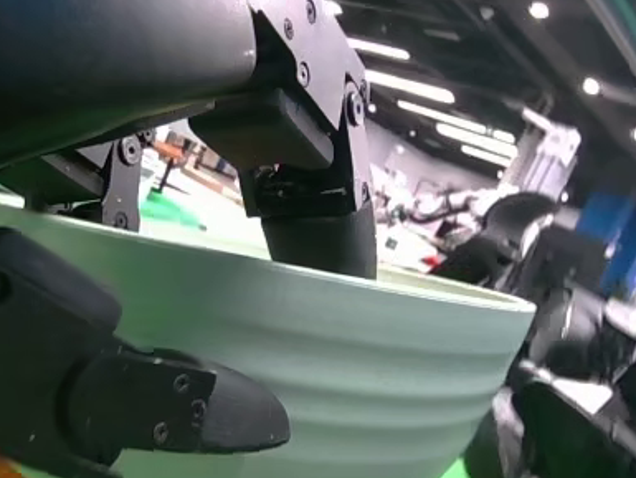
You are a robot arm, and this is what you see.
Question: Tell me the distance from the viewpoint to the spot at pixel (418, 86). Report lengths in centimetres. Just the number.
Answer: 637

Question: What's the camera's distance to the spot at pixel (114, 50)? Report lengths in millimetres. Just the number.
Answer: 84

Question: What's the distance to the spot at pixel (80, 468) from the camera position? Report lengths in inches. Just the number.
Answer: 4

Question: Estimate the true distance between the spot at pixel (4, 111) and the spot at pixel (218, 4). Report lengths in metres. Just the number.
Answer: 0.04

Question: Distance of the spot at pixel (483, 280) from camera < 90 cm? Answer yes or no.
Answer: no

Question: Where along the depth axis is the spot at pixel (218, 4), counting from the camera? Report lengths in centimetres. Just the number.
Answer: 10

